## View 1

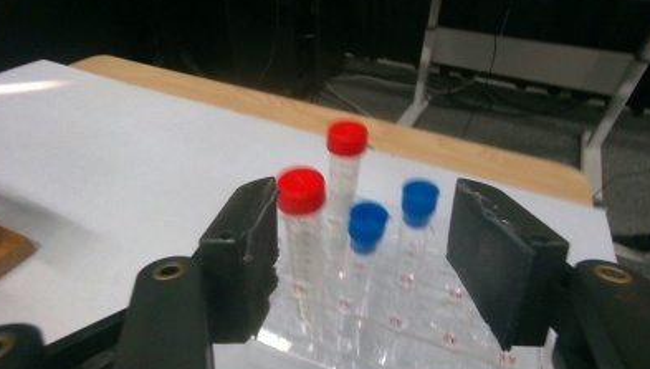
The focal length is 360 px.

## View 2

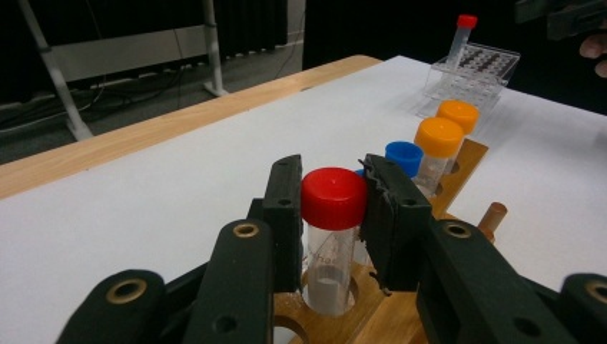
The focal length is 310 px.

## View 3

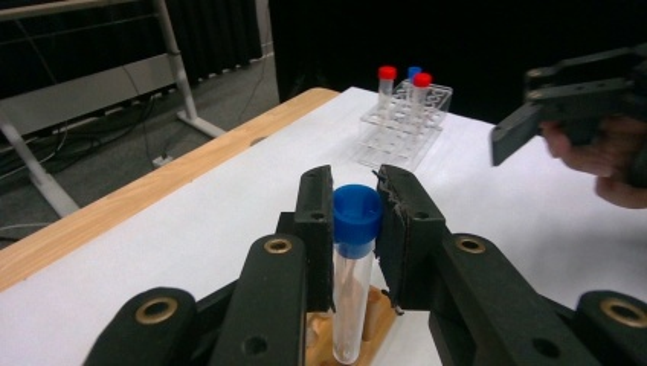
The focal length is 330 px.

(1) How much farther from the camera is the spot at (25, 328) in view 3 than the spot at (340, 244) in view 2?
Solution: 202 millimetres
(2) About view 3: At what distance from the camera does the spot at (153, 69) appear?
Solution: 1643 millimetres
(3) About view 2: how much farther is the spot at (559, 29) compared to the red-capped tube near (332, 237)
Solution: 202 millimetres
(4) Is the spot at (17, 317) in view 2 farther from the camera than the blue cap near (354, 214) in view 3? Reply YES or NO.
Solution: YES
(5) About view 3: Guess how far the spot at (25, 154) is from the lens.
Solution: 1336 millimetres
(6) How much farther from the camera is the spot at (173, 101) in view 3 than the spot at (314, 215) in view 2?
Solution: 2057 millimetres
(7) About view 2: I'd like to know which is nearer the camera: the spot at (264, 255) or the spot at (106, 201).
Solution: the spot at (264, 255)
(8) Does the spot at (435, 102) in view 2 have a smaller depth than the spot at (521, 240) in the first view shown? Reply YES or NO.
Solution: NO
